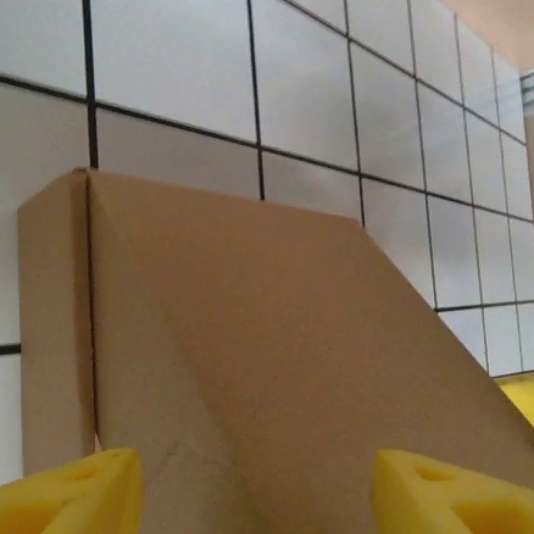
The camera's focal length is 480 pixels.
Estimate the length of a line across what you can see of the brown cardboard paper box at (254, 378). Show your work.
Real size ≈ 17.7 cm
Endpoints: (23, 378), (489, 378)
Apparent size = 489 - 23 = 466 px
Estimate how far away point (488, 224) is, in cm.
50.3
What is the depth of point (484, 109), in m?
0.523
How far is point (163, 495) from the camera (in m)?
0.119
